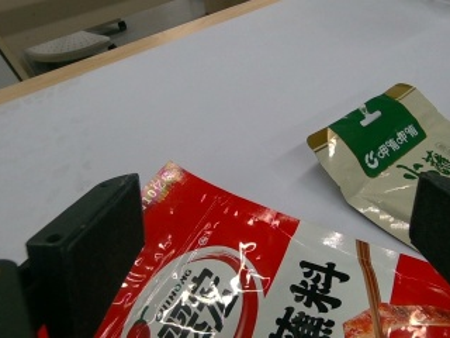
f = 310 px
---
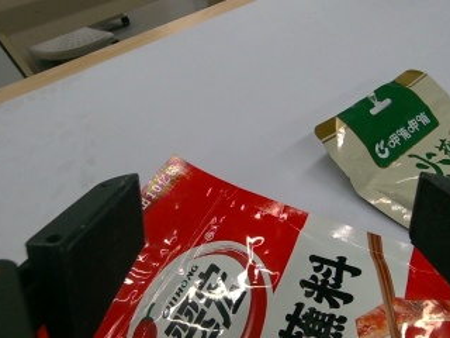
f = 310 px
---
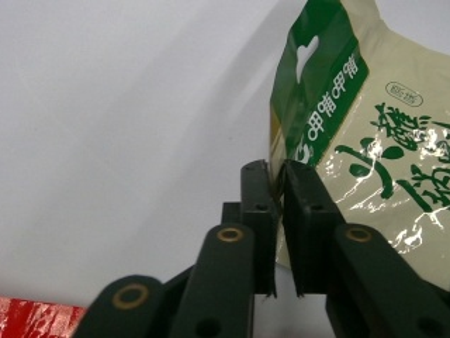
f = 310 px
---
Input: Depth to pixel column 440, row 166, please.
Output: approx. 115 mm
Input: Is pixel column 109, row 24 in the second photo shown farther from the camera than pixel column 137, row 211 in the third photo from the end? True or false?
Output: true
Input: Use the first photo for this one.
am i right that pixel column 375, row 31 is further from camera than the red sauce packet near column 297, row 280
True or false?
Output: true
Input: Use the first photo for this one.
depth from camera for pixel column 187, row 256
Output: approx. 182 mm
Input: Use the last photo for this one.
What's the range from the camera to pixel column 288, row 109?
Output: approx. 100 mm
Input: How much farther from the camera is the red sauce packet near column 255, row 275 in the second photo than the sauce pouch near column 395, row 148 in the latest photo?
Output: 41 mm
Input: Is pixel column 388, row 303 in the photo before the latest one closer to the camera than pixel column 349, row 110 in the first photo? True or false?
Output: true
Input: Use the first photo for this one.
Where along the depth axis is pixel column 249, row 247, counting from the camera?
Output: approx. 182 mm
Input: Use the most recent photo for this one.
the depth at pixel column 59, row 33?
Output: approx. 161 mm
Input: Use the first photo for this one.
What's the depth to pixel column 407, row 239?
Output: approx. 173 mm
